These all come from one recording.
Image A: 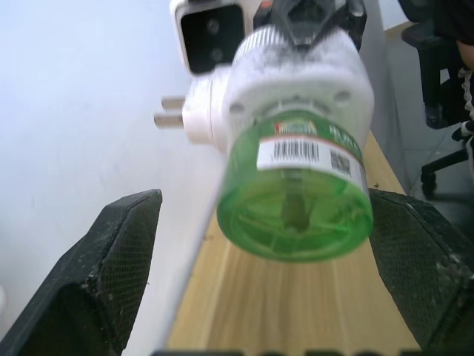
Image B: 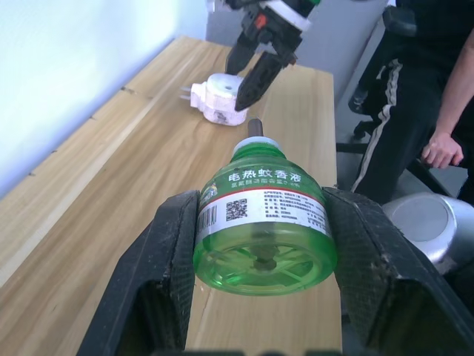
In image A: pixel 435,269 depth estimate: 6.5 centimetres
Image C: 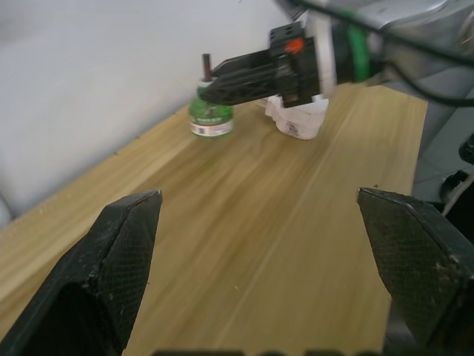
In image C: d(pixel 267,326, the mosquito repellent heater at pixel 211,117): 18.3 centimetres
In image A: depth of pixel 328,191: 7.5 centimetres
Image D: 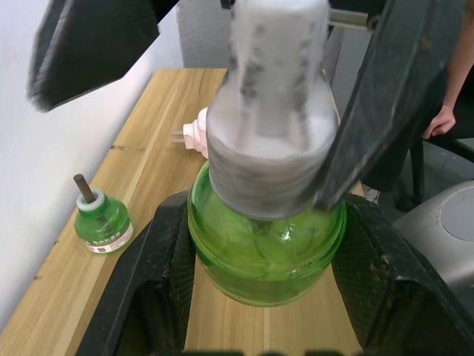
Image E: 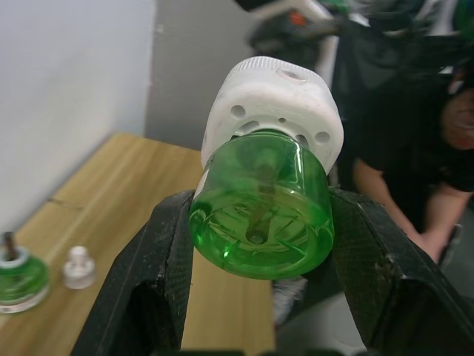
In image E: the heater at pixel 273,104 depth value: 9.6 centimetres
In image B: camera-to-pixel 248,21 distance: 27.2 centimetres
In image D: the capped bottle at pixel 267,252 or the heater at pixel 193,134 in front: the capped bottle
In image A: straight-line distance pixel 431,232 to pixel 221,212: 5.2 centimetres
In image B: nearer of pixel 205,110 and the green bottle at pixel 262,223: the green bottle at pixel 262,223
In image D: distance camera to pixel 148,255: 6.3 centimetres
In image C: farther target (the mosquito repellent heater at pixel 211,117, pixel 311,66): the mosquito repellent heater at pixel 211,117
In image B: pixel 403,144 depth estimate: 82.3 centimetres
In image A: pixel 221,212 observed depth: 8.3 centimetres
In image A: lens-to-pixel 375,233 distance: 8.9 centimetres
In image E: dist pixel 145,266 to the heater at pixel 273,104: 6.4 centimetres
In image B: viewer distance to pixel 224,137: 33.9 centimetres
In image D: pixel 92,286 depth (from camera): 22.5 centimetres
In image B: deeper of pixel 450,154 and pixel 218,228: pixel 450,154
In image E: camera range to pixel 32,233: 31.1 centimetres
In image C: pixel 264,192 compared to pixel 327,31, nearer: pixel 327,31
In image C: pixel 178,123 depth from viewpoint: 34.4 centimetres
